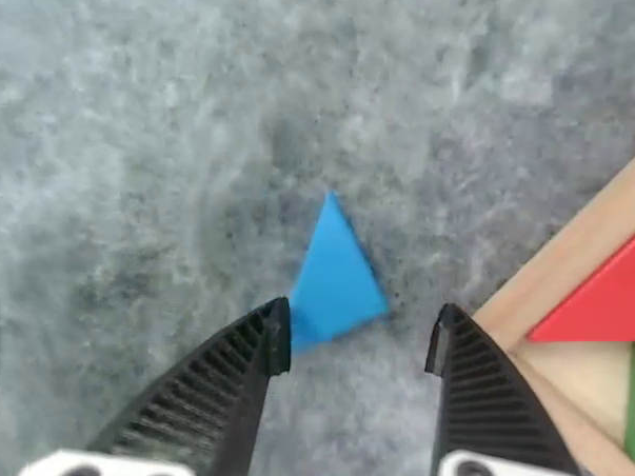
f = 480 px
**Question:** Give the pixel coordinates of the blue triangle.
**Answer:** (334, 273)

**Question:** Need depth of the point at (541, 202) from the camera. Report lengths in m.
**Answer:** 0.134

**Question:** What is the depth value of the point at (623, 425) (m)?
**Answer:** 0.140

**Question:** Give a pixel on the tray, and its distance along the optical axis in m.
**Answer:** (568, 273), 0.128 m

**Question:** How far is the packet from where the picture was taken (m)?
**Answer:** No packet in this image

